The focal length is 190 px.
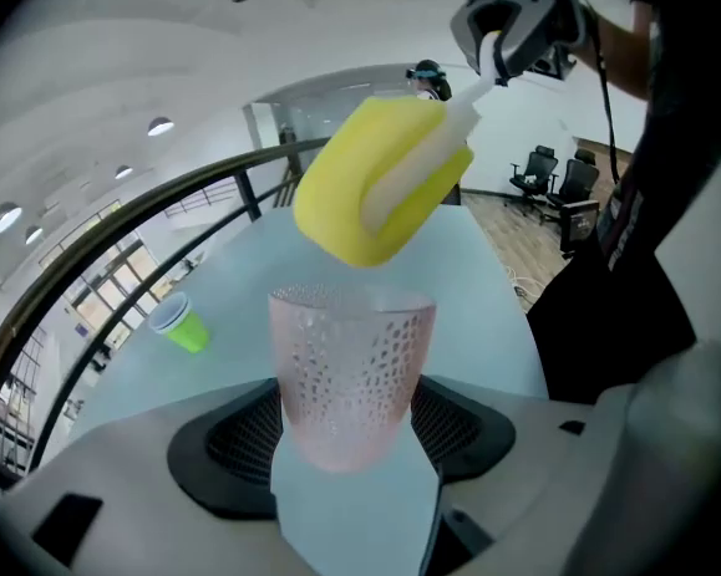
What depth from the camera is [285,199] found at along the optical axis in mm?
3084

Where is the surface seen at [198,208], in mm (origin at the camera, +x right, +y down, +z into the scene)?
(-4112, -2063, 3605)

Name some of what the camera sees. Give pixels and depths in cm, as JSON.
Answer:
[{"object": "pink translucent dotted cup", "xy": [350, 371], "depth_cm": 5.8}]

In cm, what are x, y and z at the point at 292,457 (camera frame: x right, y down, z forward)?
(-6.6, 17.4, 14.6)

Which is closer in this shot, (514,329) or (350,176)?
(350,176)

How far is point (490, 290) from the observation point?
31.0 cm

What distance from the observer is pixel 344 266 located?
15.35 inches

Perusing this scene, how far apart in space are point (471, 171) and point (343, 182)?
458.3cm

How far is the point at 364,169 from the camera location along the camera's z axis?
7.4 centimetres

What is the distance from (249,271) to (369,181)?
424 millimetres

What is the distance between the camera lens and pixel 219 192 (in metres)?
3.545

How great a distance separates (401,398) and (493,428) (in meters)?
0.036

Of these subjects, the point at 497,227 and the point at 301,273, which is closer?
the point at 301,273

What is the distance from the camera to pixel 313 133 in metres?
3.903

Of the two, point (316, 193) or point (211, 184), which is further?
point (211, 184)

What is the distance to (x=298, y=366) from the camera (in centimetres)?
6.1

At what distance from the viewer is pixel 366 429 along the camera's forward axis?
0.223ft

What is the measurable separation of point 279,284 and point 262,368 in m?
0.183
